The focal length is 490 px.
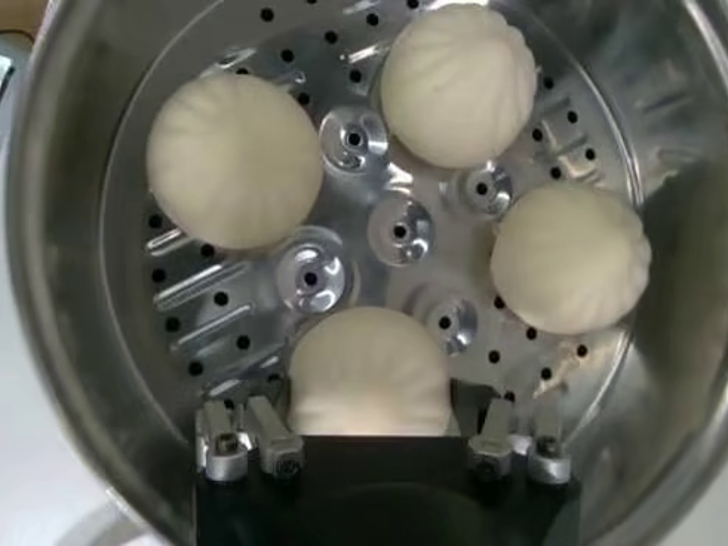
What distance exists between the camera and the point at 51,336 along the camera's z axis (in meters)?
0.148

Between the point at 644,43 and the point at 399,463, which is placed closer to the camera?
the point at 399,463

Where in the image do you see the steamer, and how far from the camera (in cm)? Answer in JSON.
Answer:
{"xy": [63, 297], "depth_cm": 16.2}

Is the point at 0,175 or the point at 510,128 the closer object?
the point at 510,128

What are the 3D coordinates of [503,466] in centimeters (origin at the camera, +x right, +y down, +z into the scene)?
(4.1, 5.7, 14.6)

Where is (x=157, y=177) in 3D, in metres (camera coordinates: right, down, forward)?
(-0.082, -0.038, 0.192)

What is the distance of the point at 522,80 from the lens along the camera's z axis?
220 mm

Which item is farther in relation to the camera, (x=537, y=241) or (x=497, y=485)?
(x=537, y=241)

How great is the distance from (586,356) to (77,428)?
233mm

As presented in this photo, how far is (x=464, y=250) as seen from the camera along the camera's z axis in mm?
253

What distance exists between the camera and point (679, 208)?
0.230 meters

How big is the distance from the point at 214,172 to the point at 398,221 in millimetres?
96

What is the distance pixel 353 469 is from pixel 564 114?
8.57 inches

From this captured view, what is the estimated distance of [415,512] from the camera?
0.418 ft

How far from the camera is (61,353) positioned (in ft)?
0.488

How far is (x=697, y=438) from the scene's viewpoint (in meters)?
0.190

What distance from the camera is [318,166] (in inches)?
8.25

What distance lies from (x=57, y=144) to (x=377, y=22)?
16.4 cm
